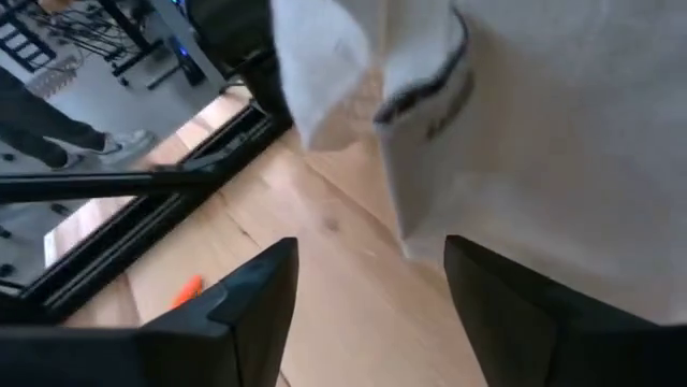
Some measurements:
Seen from the camera, pixel (433, 330) lies at a depth of 22.9 cm.
Pixel (347, 175) and pixel (310, 257) sit about 9.0 cm from each other.
From the camera's viewpoint, the farther of pixel (392, 227) and pixel (254, 130) is pixel (254, 130).
Pixel (347, 175) sits 34.4 cm from the camera.
From the viewpoint of this photo, pixel (344, 151) is 36.7 cm away.
The distance from the camera to pixel (55, 248) comes out to 46.0 cm.
The distance separating pixel (344, 151) and pixel (55, 248) is roughly 41.3 cm.
